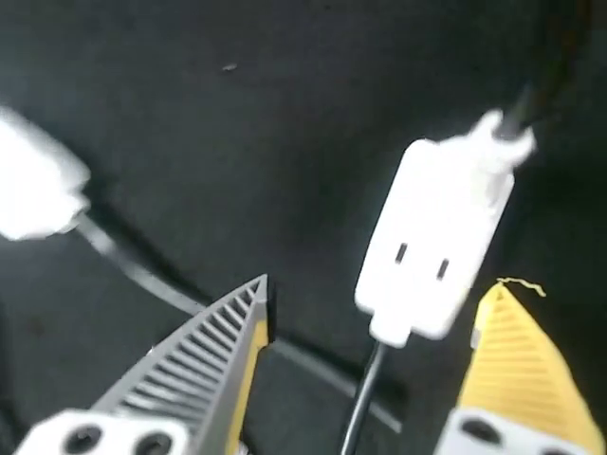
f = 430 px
width across the outlet socket (cm) ... 3
sensor-to-outlet socket distance (cm) ... 11
